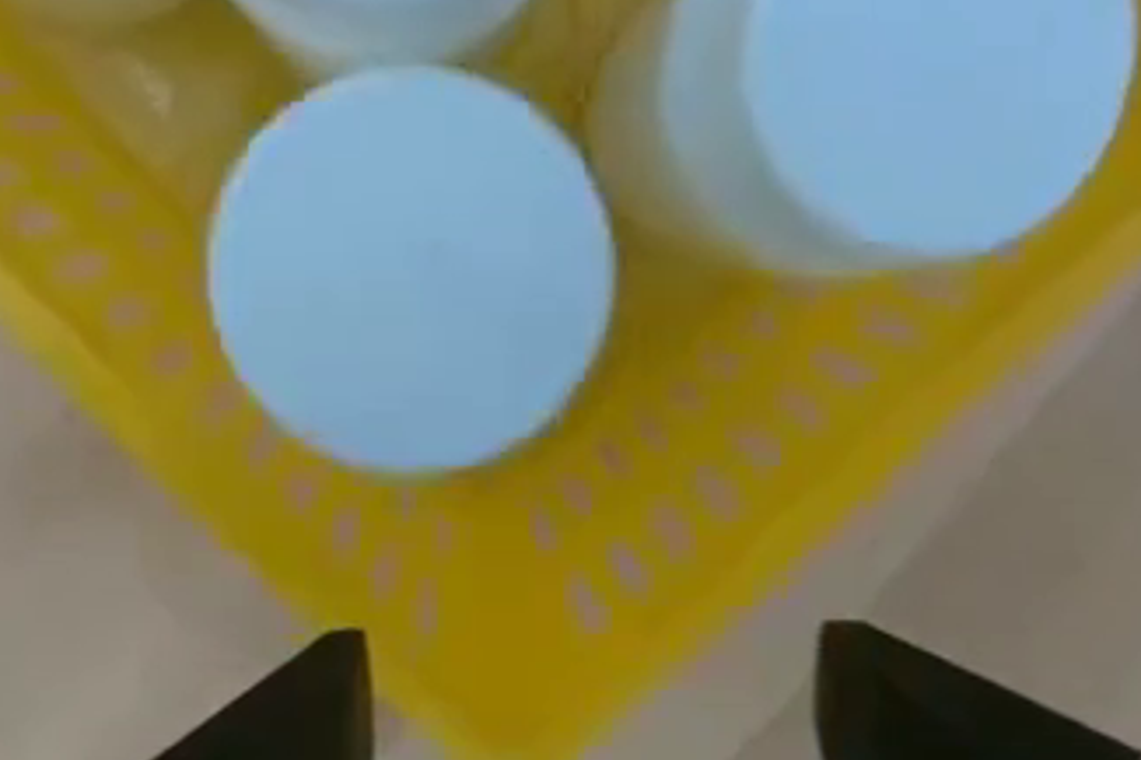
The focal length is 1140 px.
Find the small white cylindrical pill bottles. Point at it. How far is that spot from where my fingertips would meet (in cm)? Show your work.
Where the fingertips would meet: pixel (586, 662), depth ≈ 11.0 cm
Small white cylindrical pill bottles: pixel (411, 271), depth ≈ 10.5 cm
Ahead = object depth − fingertip depth = 10.5 − 11.0 = -0.5 cm
Right of the fingertips ≈ -1.7 cm
Down from the fingertips ≈ -3.7 cm
Straight-line distance = √(ahead² + right² + down²) = √((-0.5)² + (-1.7)² + (-3.7)²) = 4.1 cm
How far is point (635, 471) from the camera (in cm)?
15.0
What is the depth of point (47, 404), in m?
0.176
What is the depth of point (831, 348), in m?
0.140
